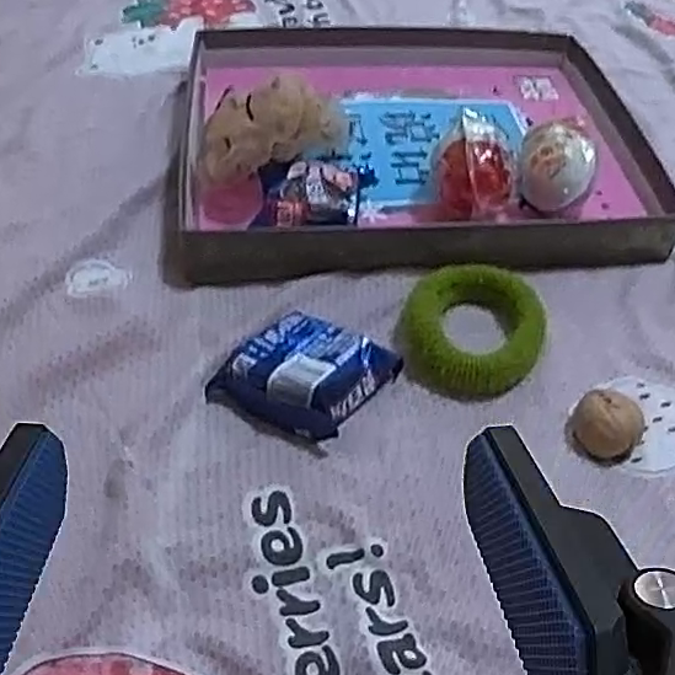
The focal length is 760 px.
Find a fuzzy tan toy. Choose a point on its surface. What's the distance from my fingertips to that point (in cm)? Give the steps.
Where the fingertips would meet: at (271, 438), depth ~ 13.1 cm
Fuzzy tan toy: at (261, 133), depth ~ 43.7 cm
Ahead = object depth - fingertip depth = 43.7 - 13.1 = 30.6 cm
Right of the fingertips ~ -0.6 cm
Down from the fingertips ~ -9.7 cm
Distance = sqrt(ahead**2 + right**2 + down**2) = sqrt(30.6**2 + (-0.6)**2 + (-9.7)**2) = 32.1 cm
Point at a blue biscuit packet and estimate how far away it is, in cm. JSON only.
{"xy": [304, 376], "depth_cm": 32.8}
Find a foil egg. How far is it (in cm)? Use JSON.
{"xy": [558, 164], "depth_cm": 41.5}
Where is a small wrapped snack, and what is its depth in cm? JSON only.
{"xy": [316, 192], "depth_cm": 42.4}
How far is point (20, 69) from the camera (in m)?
0.57
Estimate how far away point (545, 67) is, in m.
0.57
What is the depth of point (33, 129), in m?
0.51
